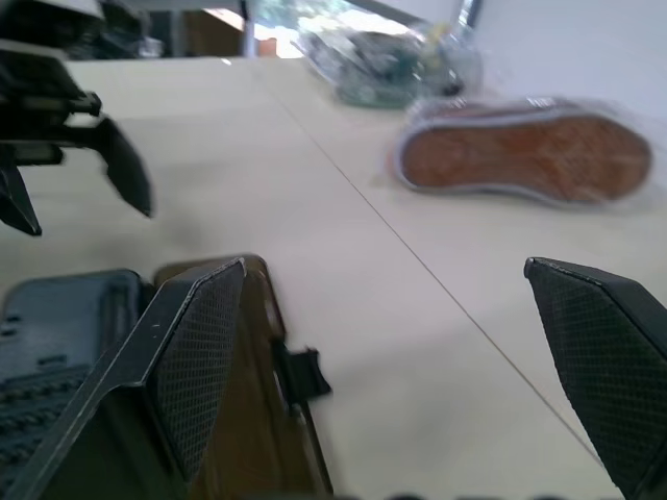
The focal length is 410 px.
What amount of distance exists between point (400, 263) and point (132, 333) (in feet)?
1.03

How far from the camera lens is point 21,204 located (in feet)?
0.75

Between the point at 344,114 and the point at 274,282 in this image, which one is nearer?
the point at 274,282

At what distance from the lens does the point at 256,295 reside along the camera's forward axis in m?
0.29

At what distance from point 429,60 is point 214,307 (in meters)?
0.64

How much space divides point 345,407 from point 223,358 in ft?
0.60

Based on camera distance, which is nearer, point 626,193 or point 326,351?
point 326,351

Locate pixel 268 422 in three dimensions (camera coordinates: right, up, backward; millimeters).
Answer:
(-34, -97, -230)

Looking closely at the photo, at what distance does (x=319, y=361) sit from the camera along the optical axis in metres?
0.27

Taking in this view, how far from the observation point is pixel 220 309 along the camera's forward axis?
85 millimetres

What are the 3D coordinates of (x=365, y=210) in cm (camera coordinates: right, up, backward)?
(3.8, 4.0, -42.0)

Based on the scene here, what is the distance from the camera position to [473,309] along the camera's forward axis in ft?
1.08

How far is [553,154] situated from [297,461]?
39.6 cm

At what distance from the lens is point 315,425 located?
0.24 metres

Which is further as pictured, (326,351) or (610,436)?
(326,351)

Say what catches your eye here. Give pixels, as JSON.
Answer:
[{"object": "lid", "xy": [241, 436]}]

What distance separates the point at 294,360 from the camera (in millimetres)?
261

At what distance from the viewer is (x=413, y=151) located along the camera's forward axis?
1.392 feet
